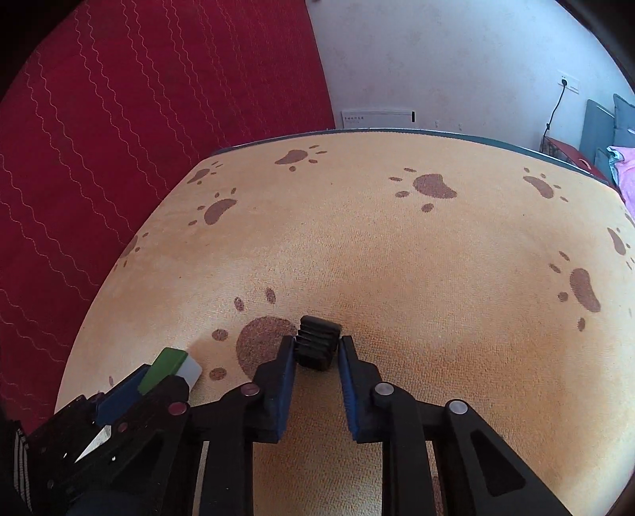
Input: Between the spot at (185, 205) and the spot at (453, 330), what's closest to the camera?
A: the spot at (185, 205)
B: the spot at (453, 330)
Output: B
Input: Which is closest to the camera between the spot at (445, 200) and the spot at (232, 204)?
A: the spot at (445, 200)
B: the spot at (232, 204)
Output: A
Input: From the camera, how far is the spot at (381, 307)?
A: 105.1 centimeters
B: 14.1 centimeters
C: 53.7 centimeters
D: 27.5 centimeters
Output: B
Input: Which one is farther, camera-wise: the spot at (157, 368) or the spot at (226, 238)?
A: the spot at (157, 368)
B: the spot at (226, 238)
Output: B
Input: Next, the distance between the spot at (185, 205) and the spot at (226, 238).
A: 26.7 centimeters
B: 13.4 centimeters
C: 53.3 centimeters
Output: B
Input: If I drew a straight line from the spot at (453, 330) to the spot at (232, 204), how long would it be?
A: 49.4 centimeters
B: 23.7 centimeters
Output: B
